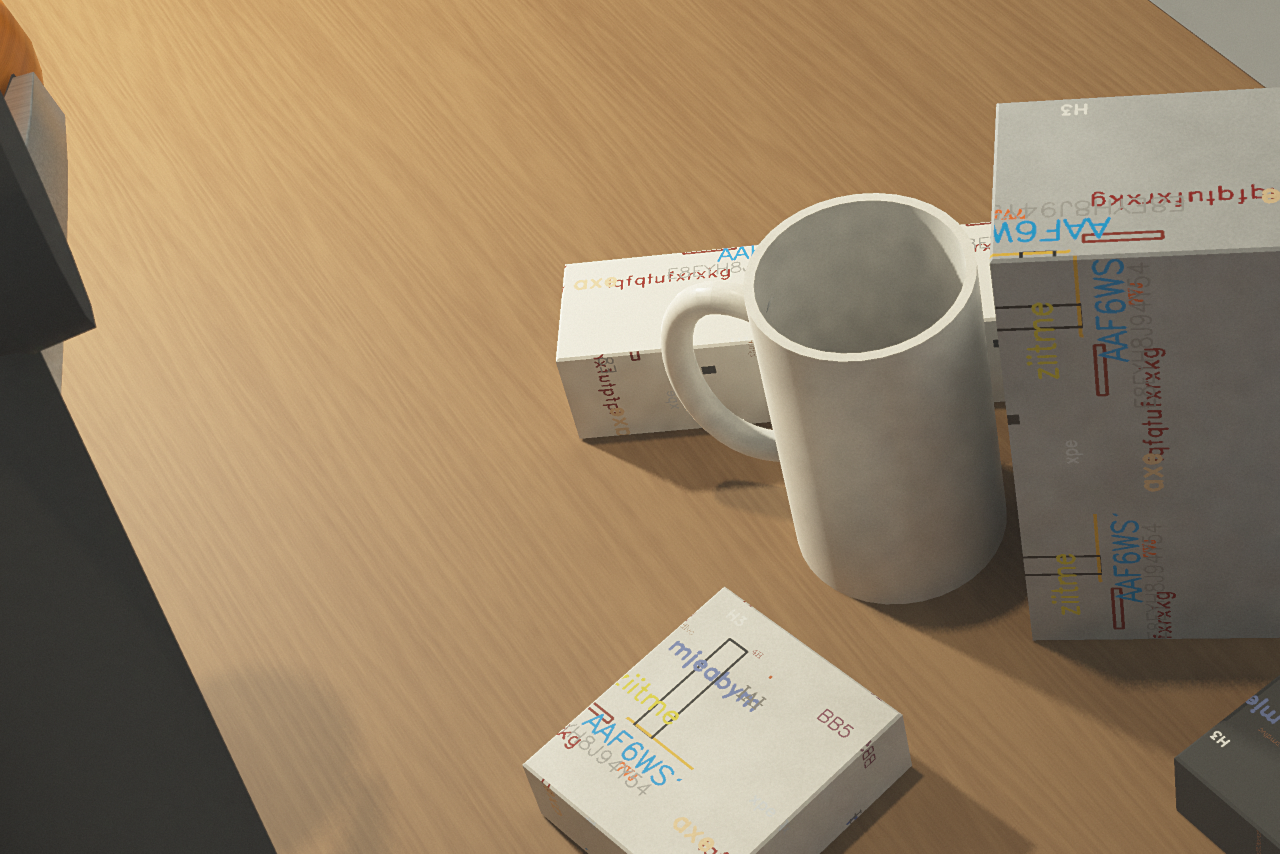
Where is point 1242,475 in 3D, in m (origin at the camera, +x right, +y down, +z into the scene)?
(0.163, 0.013, 0.667)

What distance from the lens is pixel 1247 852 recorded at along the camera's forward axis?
0.664 meters

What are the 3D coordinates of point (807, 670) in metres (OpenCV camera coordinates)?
(0.048, 0.070, 0.711)

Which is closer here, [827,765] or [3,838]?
[3,838]

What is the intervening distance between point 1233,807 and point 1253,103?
185 millimetres

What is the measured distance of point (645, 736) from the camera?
706 millimetres

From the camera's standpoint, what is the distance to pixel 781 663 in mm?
714

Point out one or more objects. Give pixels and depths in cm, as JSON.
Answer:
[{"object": "mug", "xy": [866, 418], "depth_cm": 69.1}]

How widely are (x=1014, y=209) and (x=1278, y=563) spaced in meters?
0.142

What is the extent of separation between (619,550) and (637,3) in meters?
0.275

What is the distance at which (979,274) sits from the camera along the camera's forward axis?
0.785 meters

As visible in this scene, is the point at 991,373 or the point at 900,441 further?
the point at 991,373

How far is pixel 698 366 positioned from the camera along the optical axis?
29.93 inches

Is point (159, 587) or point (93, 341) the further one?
point (93, 341)

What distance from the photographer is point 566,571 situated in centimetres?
78.7

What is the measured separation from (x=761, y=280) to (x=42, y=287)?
1.180 ft

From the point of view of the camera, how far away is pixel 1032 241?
61.9 centimetres

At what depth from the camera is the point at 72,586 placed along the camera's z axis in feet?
1.285
